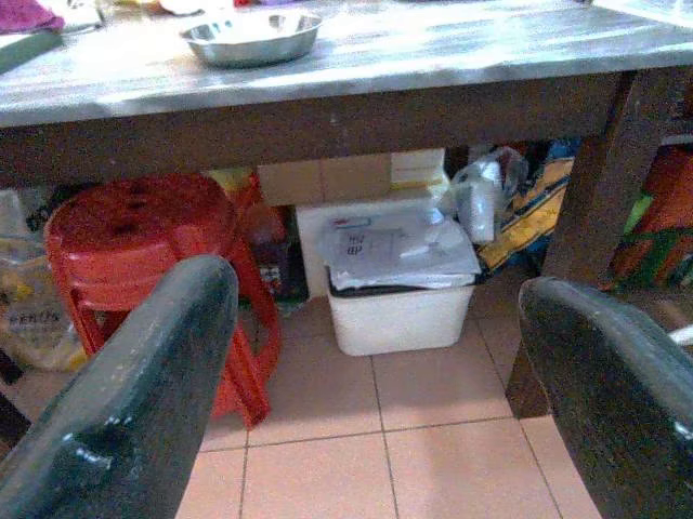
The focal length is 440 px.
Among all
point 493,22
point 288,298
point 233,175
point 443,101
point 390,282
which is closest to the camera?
point 443,101

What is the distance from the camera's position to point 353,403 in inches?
38.03

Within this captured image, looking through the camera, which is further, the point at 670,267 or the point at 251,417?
the point at 670,267

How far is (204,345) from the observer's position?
8.0 cm

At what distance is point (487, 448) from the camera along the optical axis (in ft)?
2.862

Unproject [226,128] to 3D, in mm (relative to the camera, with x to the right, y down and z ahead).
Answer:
(-131, -142, 468)

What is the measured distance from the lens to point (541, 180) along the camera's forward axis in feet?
3.004

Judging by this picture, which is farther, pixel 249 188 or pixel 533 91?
pixel 249 188

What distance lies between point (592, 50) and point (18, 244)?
1.100 meters

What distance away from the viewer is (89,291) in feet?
2.291

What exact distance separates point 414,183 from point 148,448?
109.6cm

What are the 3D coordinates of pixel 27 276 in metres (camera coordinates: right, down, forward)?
(-0.693, 0.033, 0.939)

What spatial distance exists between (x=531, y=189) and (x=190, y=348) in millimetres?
990

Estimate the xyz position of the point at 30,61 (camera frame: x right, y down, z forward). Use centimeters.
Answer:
(-40.2, -25.2, 55.0)

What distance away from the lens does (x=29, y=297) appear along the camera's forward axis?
3.186ft

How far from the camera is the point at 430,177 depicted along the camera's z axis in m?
1.120

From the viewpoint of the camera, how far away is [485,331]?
1.107m

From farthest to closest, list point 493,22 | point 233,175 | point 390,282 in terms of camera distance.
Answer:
point 233,175
point 390,282
point 493,22

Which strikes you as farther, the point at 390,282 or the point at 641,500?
the point at 390,282

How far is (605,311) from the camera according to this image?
0.249 feet

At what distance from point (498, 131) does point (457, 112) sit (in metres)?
0.058

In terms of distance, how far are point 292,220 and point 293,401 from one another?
0.445 meters
